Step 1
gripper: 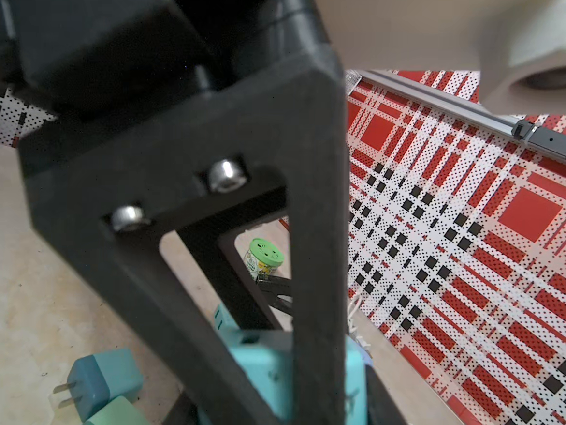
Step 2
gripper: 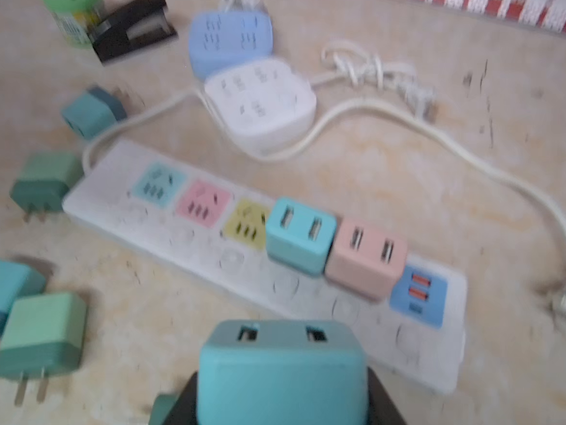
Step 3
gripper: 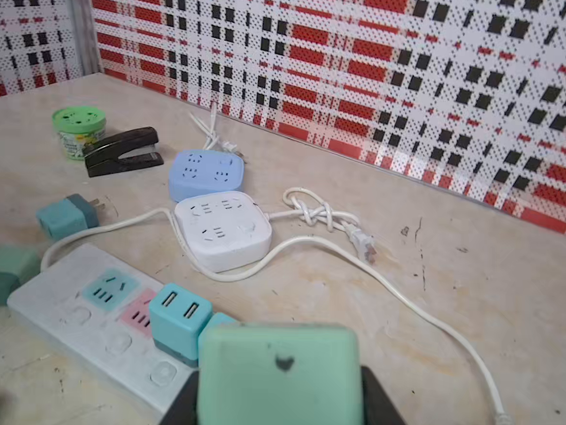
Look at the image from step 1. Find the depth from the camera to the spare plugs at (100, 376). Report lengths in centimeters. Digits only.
26
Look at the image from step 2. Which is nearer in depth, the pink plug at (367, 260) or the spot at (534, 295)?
pink plug at (367, 260)
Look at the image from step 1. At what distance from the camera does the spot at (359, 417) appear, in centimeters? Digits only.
8
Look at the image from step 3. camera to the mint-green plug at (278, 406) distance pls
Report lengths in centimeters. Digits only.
8
